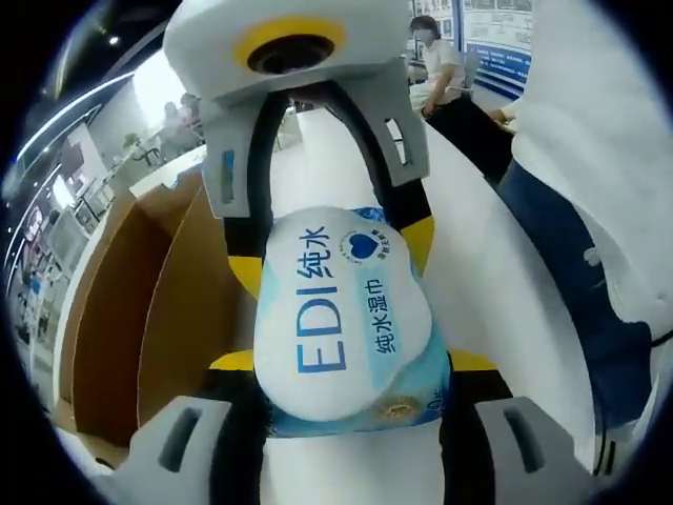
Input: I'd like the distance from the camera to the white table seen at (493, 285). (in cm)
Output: 16.6 centimeters
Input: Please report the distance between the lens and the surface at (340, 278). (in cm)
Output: 9.3 centimeters
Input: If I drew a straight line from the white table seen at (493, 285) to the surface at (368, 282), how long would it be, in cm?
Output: 14.2 centimeters
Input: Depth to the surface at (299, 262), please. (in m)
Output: 0.099 meters
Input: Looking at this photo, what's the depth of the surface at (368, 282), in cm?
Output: 9.2 centimeters
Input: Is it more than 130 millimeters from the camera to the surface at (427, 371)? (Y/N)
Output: N
